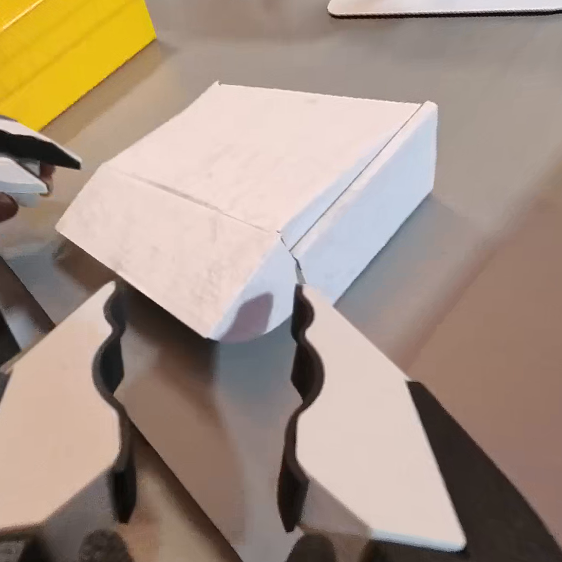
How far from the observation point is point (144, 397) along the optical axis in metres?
0.217

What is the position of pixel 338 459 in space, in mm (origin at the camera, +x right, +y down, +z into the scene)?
(9, 32, 73)

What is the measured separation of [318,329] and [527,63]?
28.2 cm

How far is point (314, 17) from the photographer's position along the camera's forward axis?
446 millimetres

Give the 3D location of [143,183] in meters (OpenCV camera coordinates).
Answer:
(-0.077, -0.053, 0.224)

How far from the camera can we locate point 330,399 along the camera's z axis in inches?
3.38

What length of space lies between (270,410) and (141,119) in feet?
1.168

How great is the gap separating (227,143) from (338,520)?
0.207 m

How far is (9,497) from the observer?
5.6cm

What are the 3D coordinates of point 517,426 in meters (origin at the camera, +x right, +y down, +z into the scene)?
(0.087, 0.056, 0.170)

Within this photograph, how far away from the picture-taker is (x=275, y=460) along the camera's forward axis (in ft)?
0.591

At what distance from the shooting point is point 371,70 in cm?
35.5

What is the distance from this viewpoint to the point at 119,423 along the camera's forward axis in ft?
0.239

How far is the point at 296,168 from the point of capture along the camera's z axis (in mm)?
204

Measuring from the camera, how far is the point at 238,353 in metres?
0.221
